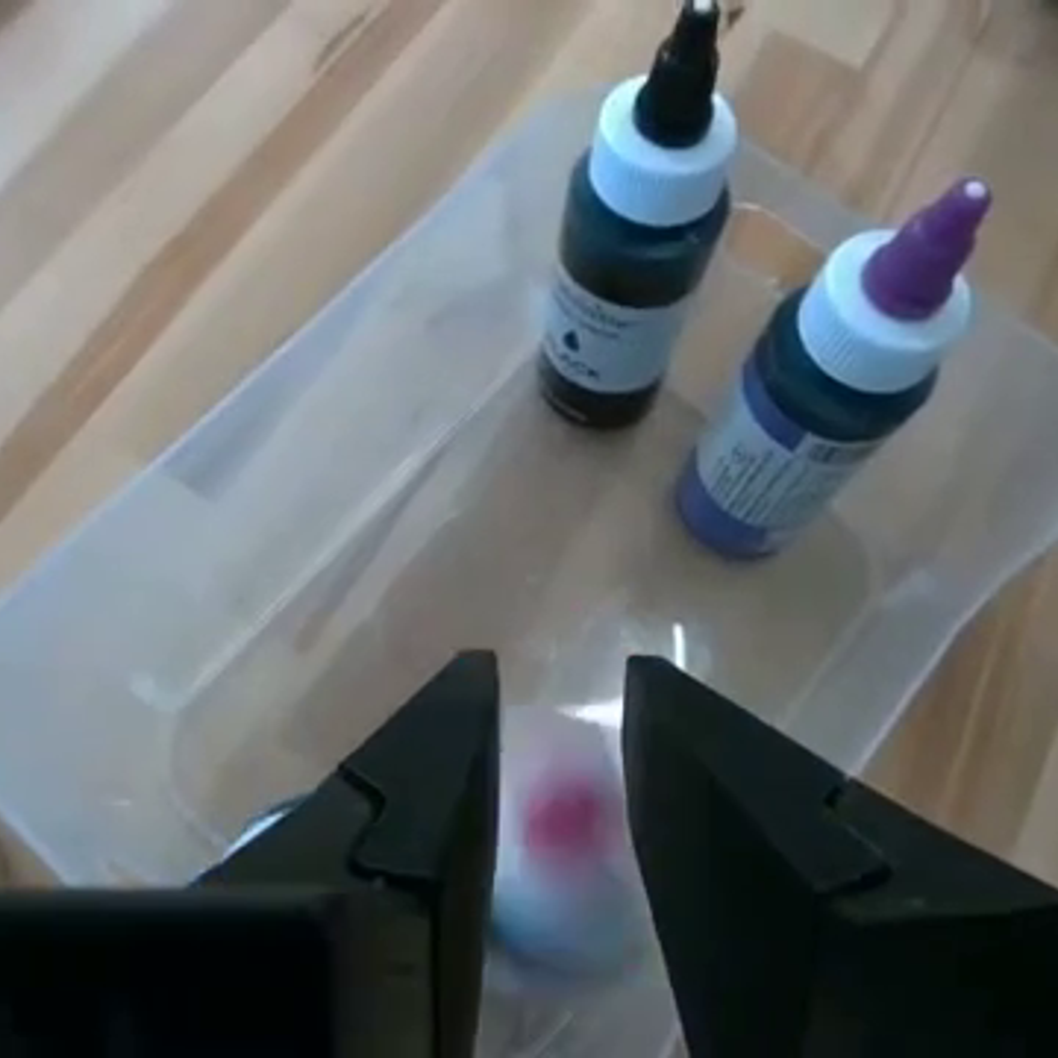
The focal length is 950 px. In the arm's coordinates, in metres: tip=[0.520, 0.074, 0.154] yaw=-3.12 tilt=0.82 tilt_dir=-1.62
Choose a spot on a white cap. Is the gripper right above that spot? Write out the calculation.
White cap: at (659, 166)
Spot straight below the gripper: (494, 871)
Gap right in the image ~ 0.024 m
Gap up in the image ~ 0.115 m
Image right, in the arm's axes = (cos(yaw), sin(yaw)) = (cos(-3.12), sin(-3.12)) = (-1.000, -0.022)
Image up, in the arm's axes = (-sin(yaw), cos(yaw)) = (0.022, -1.000)
Move = gap right * image right + gap up * image up = 0.024 * (-1.000, -0.022) + 0.115 * (0.022, -1.000) = (-0.021, -0.116) m
Goal = tip + move = (0.520, 0.074) + (-0.021, -0.116) = (0.499, -0.042) m
Length of the move = sqrt((-0.021)**2 + (-0.116)**2) = 0.118 m
Lined up (within 0.02 m)? 0.118 >= 0.02, so no
